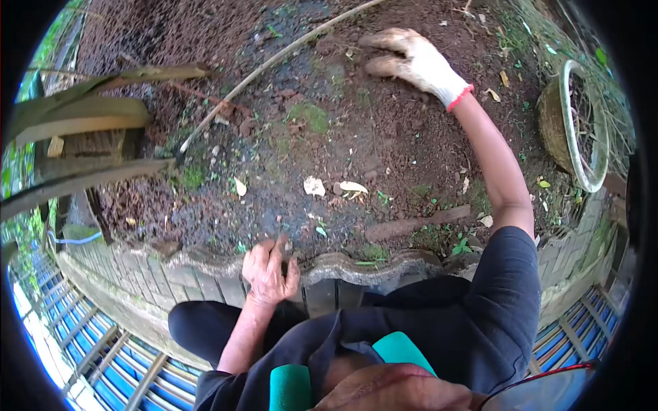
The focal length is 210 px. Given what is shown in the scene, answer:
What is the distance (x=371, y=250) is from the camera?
40.2 centimetres

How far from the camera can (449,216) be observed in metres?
0.372

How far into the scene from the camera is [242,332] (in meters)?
0.305

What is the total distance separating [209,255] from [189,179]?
0.167 meters

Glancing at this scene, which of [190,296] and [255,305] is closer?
[255,305]

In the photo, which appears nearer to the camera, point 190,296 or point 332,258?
point 332,258

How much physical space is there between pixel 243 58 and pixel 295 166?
0.792 feet

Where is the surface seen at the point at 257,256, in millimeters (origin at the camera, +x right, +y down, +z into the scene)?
(-101, 87, 317)

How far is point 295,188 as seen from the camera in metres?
0.391

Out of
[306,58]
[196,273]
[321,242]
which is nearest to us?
[306,58]

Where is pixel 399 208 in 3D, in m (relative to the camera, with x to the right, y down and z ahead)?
(0.145, 0.013, 0.374)

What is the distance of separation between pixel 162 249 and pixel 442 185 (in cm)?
64.5

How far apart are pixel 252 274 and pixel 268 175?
0.592ft

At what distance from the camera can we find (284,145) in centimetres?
35.8

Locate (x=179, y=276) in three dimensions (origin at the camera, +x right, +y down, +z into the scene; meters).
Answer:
(-0.594, 0.315, 0.694)

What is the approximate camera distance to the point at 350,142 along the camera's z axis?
1.161ft

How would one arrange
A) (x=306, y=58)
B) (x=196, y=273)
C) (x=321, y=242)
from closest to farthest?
(x=306, y=58) < (x=321, y=242) < (x=196, y=273)

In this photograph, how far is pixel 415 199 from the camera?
1.205ft

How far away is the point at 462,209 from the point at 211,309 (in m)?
0.579

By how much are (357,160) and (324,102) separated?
0.384ft

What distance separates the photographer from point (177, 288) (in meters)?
0.723

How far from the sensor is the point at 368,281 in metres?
0.356

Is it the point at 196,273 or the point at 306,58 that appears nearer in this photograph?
the point at 306,58
